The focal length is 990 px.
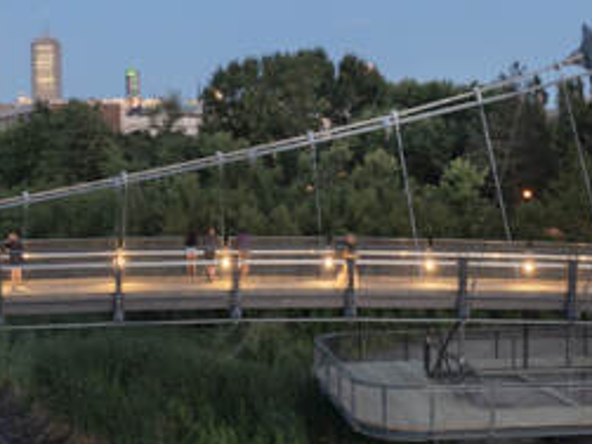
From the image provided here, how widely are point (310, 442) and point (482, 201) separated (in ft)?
91.8

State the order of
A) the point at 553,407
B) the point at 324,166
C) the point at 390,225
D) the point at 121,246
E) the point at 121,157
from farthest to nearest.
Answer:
the point at 121,157, the point at 324,166, the point at 390,225, the point at 121,246, the point at 553,407

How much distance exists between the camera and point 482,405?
19650mm

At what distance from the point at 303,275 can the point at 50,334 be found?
51.3ft

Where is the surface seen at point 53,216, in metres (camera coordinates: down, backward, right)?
(-0.25, -45.09, -11.03)

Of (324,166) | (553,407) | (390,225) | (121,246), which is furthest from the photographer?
(324,166)

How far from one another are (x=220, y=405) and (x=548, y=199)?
24.0 meters

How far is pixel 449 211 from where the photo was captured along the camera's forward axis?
4326 cm

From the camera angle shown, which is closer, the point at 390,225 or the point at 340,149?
the point at 390,225

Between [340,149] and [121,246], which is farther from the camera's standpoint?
[340,149]

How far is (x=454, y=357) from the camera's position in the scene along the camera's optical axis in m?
22.7

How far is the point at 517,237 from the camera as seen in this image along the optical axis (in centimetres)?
4002

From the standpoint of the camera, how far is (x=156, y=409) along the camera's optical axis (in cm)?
2393

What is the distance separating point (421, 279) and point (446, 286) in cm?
75

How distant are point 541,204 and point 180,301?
29912 mm

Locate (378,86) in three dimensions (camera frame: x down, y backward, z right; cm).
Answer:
(-964, -7125, 589)

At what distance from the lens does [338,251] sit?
22163mm

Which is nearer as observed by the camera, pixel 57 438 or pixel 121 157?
pixel 57 438

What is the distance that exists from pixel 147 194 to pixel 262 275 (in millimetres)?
25462

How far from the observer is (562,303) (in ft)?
67.1

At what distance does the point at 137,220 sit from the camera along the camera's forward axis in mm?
42662

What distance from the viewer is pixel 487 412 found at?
745 inches

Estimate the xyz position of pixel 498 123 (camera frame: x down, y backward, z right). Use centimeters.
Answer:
(-550, -5619, 1146)
